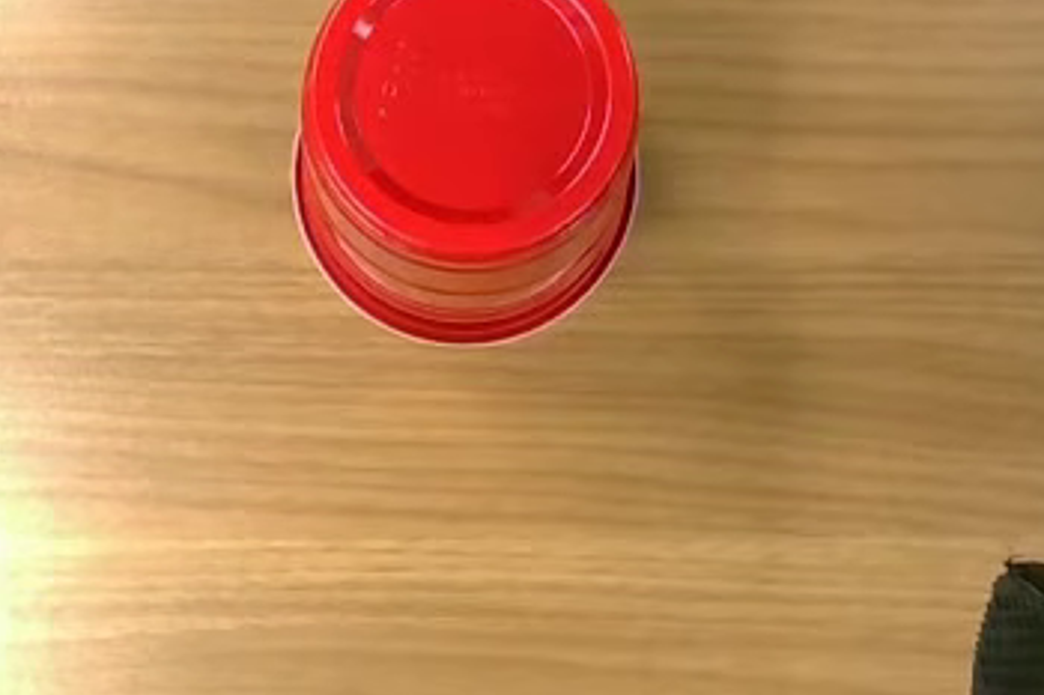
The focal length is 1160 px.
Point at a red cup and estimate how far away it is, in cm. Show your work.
Position in the image: (472, 93)
Edges: (299, 138), (636, 138)
Size in pixels = 636 - 299 = 337 px
Physical size ≈ 6.2 cm
Depth = focal length × physical size / size in pixels = 1160 × 6.2 / 337 = 21.3 cm
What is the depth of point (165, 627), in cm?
31.6
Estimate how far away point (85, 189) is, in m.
0.330
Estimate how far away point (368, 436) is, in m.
0.321
